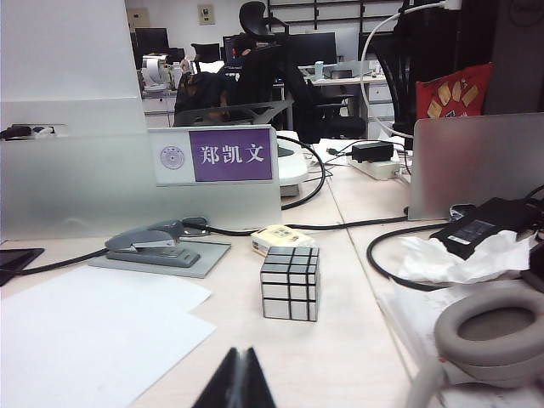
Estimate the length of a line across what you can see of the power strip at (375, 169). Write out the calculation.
True size ≈ 9.2 cm
Endpoints: (358, 168), (399, 171)
Size in the image = √((399 - 358)² + (171 - 168)²) = 41 px
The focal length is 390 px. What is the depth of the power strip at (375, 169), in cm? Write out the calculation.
Depth = focal length × true size / size in the image = 390 × 9.2 / 41 = 87.5 cm
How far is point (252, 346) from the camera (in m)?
0.374
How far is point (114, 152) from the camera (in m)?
0.586
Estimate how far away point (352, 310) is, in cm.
41.7
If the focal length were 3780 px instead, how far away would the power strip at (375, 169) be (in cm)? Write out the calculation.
Depth = focal length × true size / size in the image = 3780 × 9.2 / 41 = 848.2 cm
